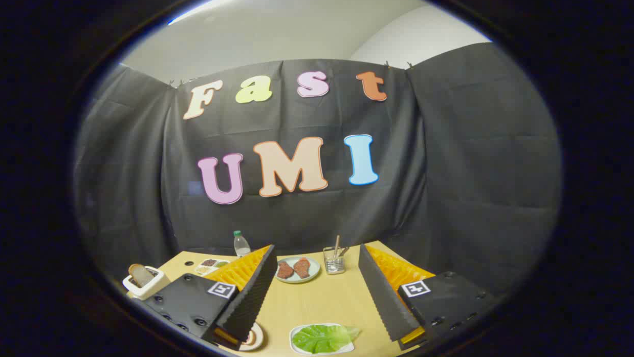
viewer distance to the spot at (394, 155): 33 inches
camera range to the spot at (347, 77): 32 inches
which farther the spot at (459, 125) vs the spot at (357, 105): the spot at (357, 105)
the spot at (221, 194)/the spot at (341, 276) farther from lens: the spot at (221, 194)
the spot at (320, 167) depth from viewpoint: 34 inches
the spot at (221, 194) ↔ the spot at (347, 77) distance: 42 inches
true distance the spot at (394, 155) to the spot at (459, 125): 17 inches
